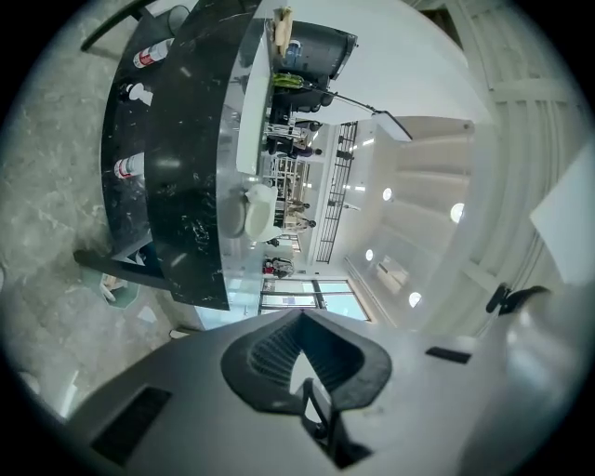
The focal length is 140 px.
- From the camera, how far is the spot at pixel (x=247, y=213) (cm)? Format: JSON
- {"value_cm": 40.8}
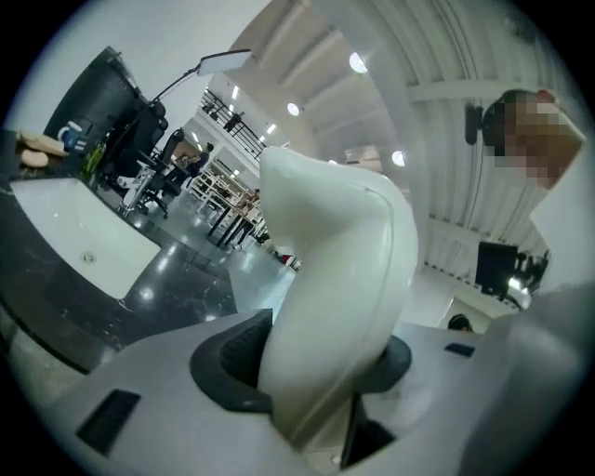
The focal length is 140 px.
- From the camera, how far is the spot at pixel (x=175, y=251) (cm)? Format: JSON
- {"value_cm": 42.6}
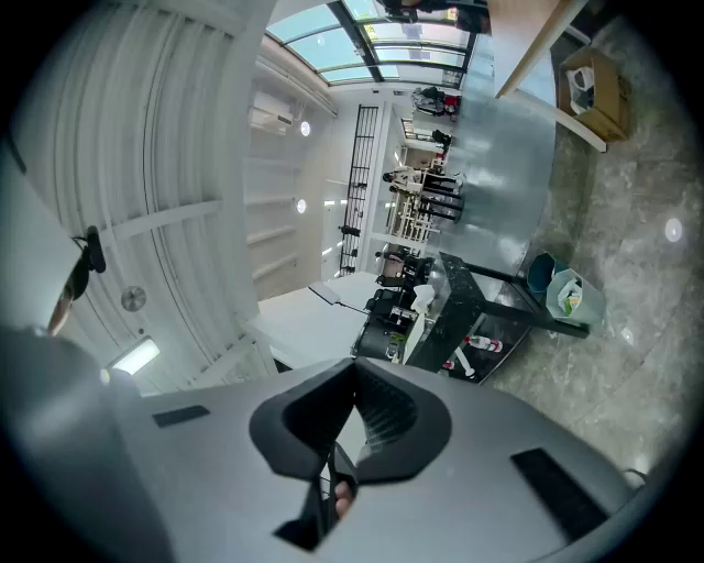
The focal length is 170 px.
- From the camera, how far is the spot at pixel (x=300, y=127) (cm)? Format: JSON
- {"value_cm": 456.8}
